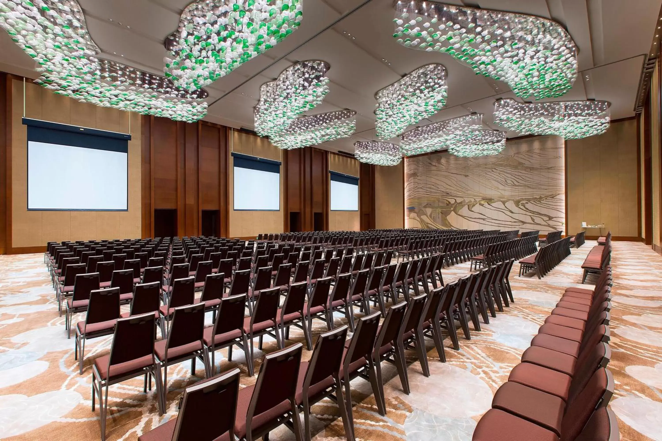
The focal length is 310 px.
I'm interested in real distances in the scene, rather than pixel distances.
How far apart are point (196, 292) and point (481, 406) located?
5.14m

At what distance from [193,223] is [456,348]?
50.7 ft

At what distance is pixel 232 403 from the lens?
1538mm

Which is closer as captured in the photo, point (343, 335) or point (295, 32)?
point (343, 335)

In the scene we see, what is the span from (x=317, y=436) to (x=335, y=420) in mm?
230

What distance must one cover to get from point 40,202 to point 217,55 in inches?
428

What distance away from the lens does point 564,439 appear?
49.9 inches

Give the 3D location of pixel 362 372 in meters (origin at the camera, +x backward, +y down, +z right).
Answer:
(-2.55, 1.24, 0.26)

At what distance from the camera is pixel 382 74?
1132cm

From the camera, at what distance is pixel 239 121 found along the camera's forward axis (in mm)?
16656

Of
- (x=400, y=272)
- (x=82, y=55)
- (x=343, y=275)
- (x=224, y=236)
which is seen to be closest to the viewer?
(x=343, y=275)

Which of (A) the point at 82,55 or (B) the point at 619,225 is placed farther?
(B) the point at 619,225

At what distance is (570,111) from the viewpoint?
12125mm

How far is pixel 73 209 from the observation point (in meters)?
12.9

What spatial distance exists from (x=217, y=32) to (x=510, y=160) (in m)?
20.6

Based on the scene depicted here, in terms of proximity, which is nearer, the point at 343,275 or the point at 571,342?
the point at 571,342

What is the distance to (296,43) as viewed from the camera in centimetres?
923

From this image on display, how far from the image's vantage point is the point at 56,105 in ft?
41.0

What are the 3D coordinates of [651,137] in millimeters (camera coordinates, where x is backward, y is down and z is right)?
(-13508, -3553, 13780)

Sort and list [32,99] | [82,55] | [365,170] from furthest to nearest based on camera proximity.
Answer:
[365,170], [32,99], [82,55]

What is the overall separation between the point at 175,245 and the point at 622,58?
15.7m

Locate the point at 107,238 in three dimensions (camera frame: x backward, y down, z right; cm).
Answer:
(-1377, 77, -979)

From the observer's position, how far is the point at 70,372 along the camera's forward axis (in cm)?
312
